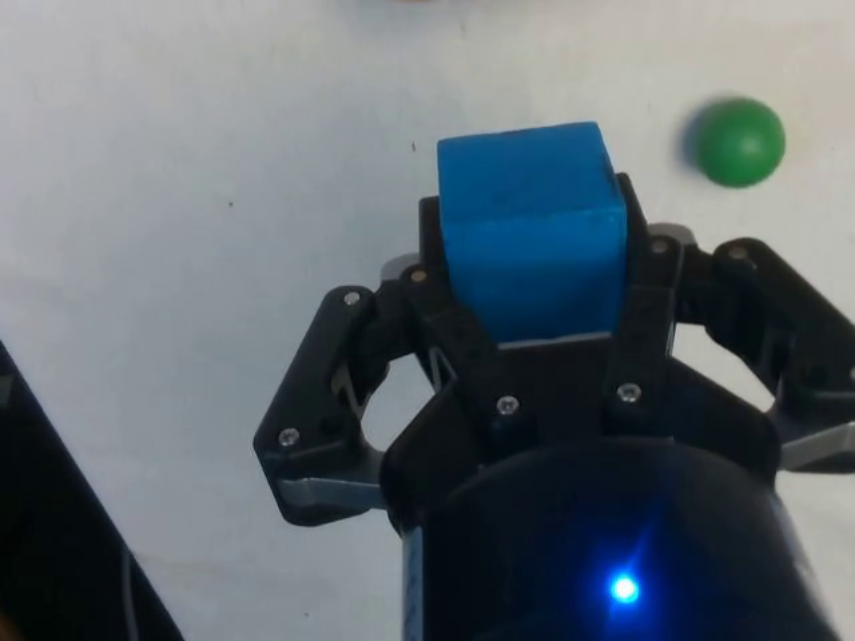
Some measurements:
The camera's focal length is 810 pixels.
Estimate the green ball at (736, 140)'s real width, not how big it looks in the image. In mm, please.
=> 53 millimeters
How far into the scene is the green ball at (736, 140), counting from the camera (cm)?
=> 39.6 centimeters
